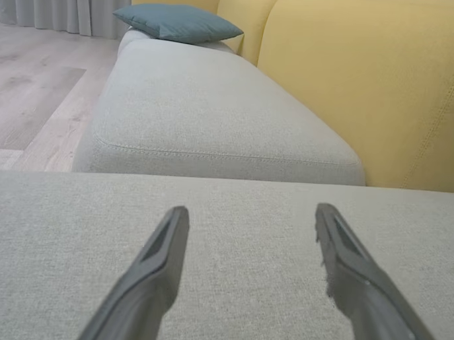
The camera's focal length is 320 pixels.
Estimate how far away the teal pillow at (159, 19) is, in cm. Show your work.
Real size ≈ 65.6 cm
Endpoints: (114, 12), (242, 32)
Size in pixels = √((242 − 114)² + (32 − 12)²) = 130 px
Depth = focal length × real size / size in pixels = 320 × 65.6 / 130 = 161.5 cm
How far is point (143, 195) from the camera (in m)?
0.337
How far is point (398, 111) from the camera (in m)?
0.650
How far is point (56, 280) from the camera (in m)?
0.217
